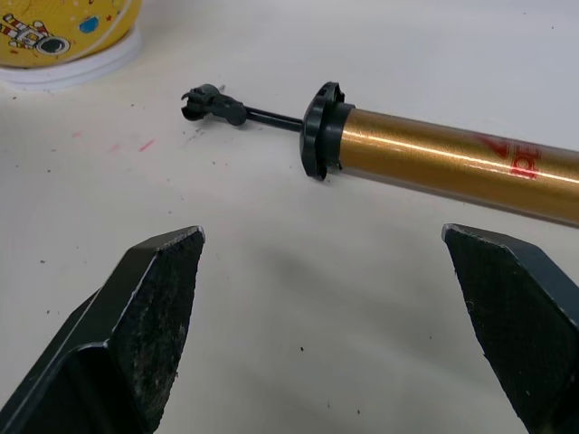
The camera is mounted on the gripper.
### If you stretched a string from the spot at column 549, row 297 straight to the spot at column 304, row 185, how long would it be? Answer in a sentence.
The vector from the spot at column 549, row 297 to the spot at column 304, row 185 has a length of 0.132 meters.

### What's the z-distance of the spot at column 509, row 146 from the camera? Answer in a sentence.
The depth of the spot at column 509, row 146 is 0.149 meters.

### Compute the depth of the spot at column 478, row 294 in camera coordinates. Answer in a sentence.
The spot at column 478, row 294 is at a depth of 0.084 meters.

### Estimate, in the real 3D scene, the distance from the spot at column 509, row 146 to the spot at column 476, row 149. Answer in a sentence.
In the real scene, the spot at column 509, row 146 and the spot at column 476, row 149 are separated by 0.014 meters, point to point.

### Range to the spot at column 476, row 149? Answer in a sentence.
Seen from the camera, the spot at column 476, row 149 lies at a depth of 0.150 meters.

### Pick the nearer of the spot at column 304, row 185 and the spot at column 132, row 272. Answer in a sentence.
Weighing the spot at column 304, row 185 against the spot at column 132, row 272 for camera distance, the nearer is the spot at column 132, row 272.

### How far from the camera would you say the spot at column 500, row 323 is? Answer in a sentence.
Along the camera's viewing axis, the spot at column 500, row 323 is 0.075 meters out.

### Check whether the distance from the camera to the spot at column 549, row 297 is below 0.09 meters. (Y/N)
Y

